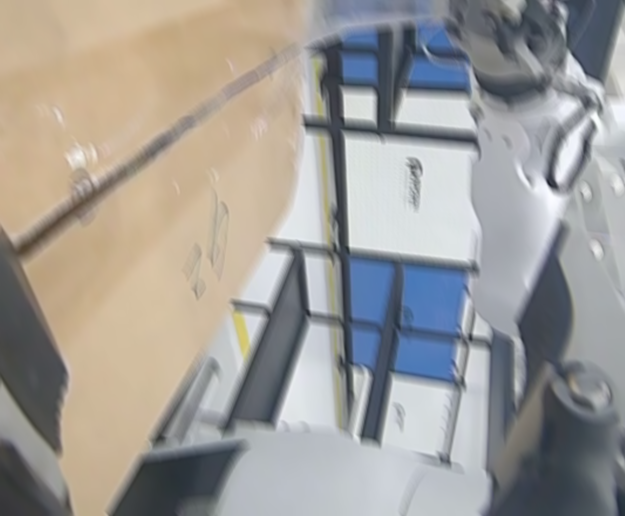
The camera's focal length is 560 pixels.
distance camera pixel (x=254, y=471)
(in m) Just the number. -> 0.60
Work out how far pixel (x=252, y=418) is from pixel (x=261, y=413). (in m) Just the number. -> 0.05
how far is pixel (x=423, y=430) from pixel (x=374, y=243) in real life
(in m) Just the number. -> 1.51
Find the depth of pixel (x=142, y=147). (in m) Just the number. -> 0.17
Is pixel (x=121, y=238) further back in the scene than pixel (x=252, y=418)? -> No
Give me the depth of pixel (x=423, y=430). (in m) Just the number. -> 4.21
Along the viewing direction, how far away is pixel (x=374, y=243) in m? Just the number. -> 3.61
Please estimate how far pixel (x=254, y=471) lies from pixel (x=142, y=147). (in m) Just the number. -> 0.50
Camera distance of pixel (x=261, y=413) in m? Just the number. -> 1.61
